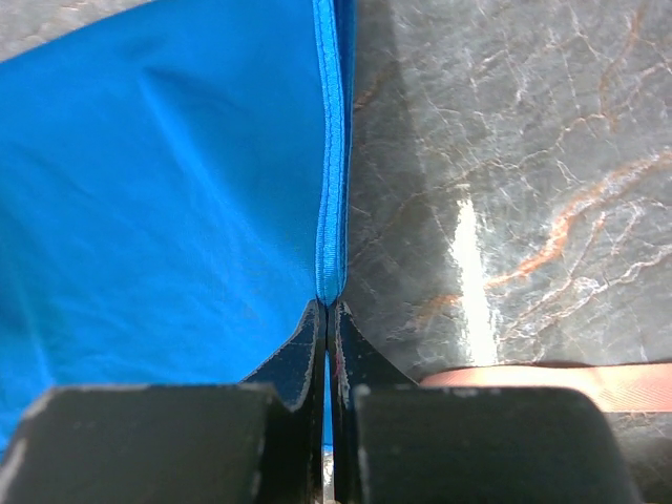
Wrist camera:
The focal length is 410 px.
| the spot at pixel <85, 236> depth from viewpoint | 0.24 m |
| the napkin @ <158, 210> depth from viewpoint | 0.22 m |
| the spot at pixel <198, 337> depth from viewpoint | 0.24 m |
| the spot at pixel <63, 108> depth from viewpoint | 0.21 m |
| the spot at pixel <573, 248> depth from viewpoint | 0.18 m |
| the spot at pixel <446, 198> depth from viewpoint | 0.19 m |
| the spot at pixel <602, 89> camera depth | 0.17 m |
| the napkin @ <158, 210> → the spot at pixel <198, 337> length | 0.08 m |
